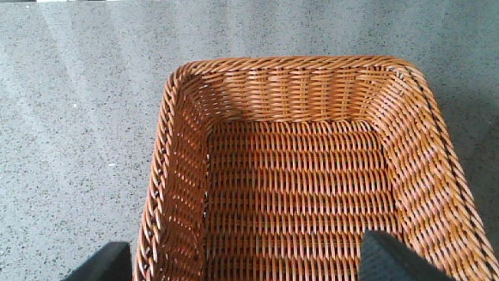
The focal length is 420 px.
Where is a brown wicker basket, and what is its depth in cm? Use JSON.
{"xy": [179, 140], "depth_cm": 37.3}
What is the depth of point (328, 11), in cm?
58.0
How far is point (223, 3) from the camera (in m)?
0.591
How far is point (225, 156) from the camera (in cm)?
41.1
